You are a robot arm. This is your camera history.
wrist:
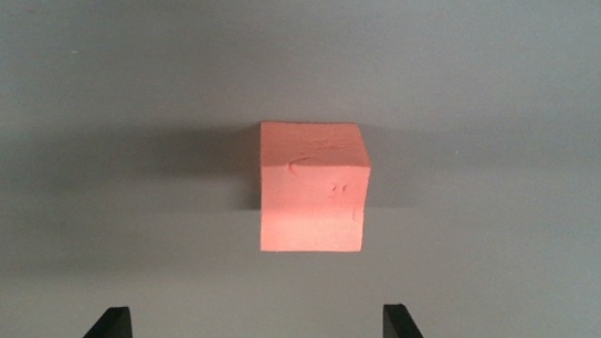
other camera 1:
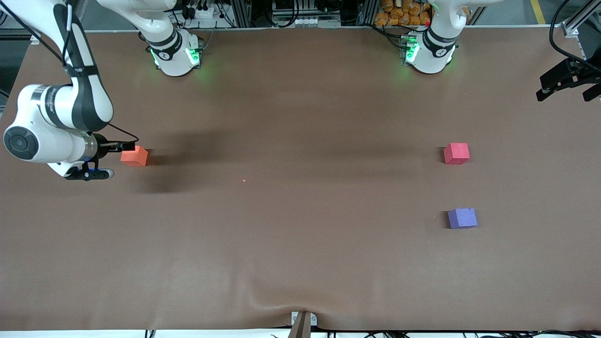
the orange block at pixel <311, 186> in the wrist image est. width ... 6.0 cm
